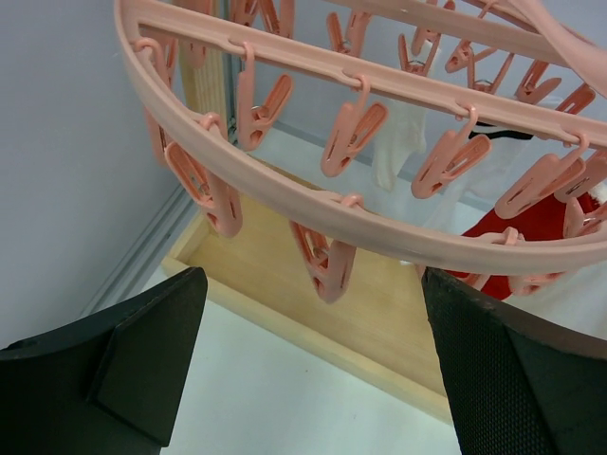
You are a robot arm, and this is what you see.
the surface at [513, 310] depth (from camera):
9.8 cm.
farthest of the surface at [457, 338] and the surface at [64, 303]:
The surface at [64, 303].
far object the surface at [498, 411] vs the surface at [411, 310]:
The surface at [411, 310].
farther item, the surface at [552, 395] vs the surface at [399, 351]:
The surface at [399, 351].
